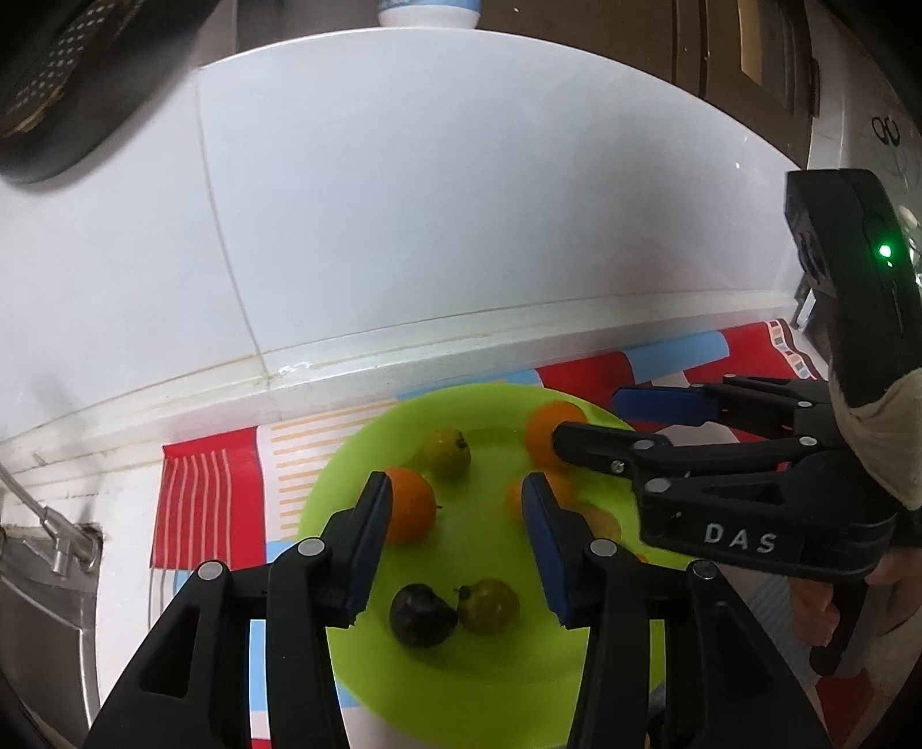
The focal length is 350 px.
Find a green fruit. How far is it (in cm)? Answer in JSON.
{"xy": [447, 453], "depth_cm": 19.1}
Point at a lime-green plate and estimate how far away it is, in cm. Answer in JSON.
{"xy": [496, 692], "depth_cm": 11.3}
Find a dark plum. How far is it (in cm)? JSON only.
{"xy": [421, 614], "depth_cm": 12.5}
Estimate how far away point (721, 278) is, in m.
0.28
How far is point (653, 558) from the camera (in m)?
0.15
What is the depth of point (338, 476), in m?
0.19
